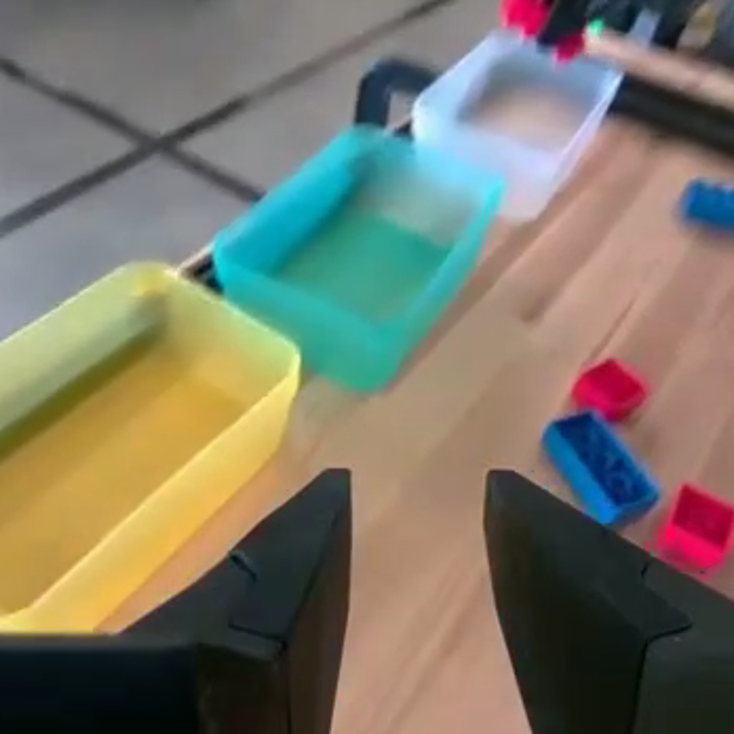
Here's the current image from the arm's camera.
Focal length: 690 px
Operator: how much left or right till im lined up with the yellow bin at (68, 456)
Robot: Just about 17.4 centimetres left.
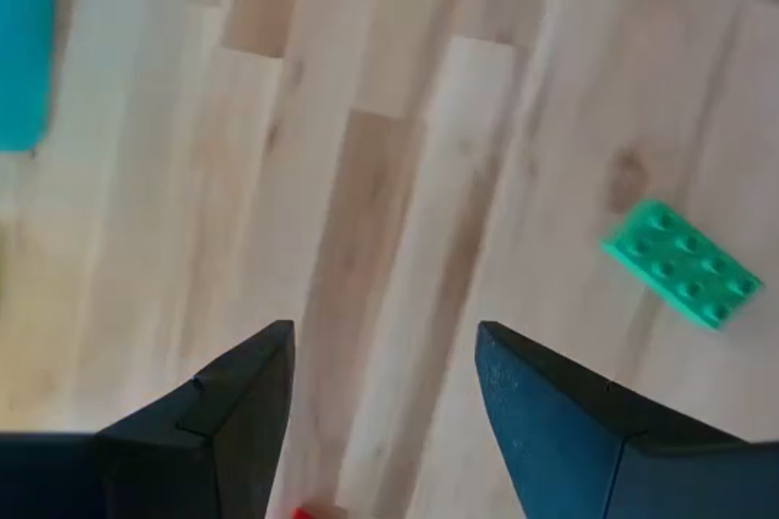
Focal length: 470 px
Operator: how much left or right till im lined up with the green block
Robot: Just about 15.0 centimetres right.
